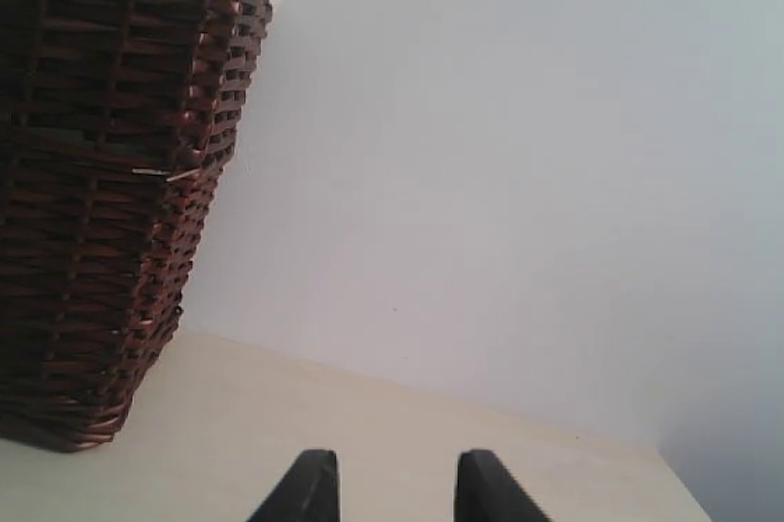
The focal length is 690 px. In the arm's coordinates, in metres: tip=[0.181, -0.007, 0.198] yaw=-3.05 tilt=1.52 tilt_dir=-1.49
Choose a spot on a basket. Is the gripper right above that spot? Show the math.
Basket: pixel (95, 108)
Going straight down, the gripper lands: below the picture
Offset right in the picture ≈ -0.164 m
Offset up in the picture ≈ 0.301 m
Picture right, in the arm's axes = (cos(yaw), sin(yaw)) = (cos(-3.05), sin(-3.05)) = (-0.996, -0.091)
Picture up, in the arm's axes = (-sin(yaw), cos(yaw)) = (0.091, -0.996)
Move = offset right * picture right + offset up * picture up = -0.164 * (-0.996, -0.091) + 0.301 * (0.091, -0.996) = (0.191, -0.285) m
Target = tip + move = (0.181, -0.007) + (0.191, -0.285) = (0.372, -0.292) m
Distance to move = sqrt(0.191^2 + (-0.285)^2) = 0.343 m
Lined up (within 0.02 m)? 0.343 >= 0.02, so no
